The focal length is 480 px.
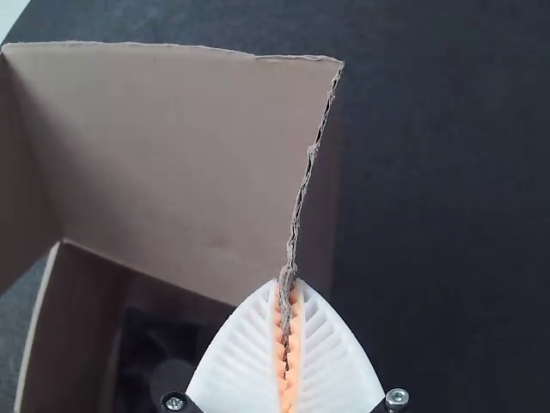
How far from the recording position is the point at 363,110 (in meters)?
0.34

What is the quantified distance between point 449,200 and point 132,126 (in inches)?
8.39

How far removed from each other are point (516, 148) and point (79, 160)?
28.2cm

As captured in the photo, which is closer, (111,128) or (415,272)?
(111,128)

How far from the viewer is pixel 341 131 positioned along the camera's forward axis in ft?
1.10

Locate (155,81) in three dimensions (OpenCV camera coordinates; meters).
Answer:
(-0.044, -0.048, 0.156)

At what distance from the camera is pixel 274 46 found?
371 millimetres

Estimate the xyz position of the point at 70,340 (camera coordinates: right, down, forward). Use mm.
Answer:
(-141, 82, 277)

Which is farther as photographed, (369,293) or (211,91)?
(369,293)

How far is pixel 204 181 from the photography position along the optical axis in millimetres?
183

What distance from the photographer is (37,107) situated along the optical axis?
0.19 m

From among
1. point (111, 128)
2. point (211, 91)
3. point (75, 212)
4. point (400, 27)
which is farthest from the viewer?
point (400, 27)

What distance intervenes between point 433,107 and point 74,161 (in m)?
0.25

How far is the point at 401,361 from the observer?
278 millimetres

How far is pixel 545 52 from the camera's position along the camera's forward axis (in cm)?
31.3

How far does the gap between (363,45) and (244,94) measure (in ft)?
0.79

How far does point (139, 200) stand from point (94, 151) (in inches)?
1.22

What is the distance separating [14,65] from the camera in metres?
0.18

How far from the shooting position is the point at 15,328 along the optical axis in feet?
1.16

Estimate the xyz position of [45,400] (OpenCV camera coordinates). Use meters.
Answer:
(-0.158, 0.123, 0.256)

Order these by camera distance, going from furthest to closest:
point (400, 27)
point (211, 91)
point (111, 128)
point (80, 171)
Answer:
point (400, 27) → point (80, 171) → point (111, 128) → point (211, 91)

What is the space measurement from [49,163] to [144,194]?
6.3 cm

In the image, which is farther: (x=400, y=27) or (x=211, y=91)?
(x=400, y=27)
